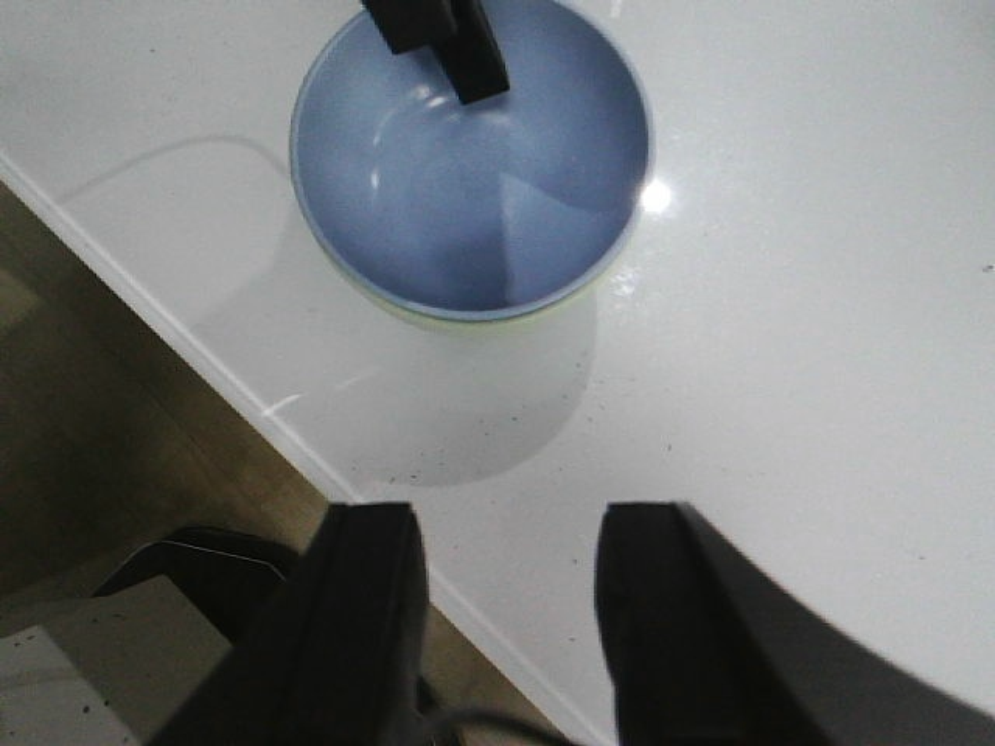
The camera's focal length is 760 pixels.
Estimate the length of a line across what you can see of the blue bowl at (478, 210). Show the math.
Real size ≈ 13.3 cm
Opposite edges: (291, 160), (647, 160)
Apparent size = 647 − 291 = 356 px
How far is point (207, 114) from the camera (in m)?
0.379
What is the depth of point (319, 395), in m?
0.330
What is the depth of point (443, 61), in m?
0.307
